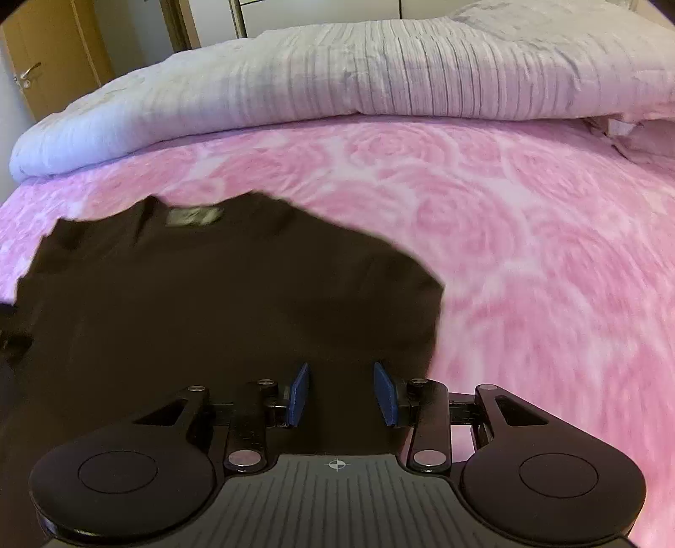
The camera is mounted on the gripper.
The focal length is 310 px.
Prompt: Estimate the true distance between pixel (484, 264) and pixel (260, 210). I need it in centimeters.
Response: 20.1 cm

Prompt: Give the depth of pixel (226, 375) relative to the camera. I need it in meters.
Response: 0.157 m

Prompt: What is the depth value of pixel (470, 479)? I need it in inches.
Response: 1.8 in

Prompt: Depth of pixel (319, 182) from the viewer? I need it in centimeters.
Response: 30.4 cm

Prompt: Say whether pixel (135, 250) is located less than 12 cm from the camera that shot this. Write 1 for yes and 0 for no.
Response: 0

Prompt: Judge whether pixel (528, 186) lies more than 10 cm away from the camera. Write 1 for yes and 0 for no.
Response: 1

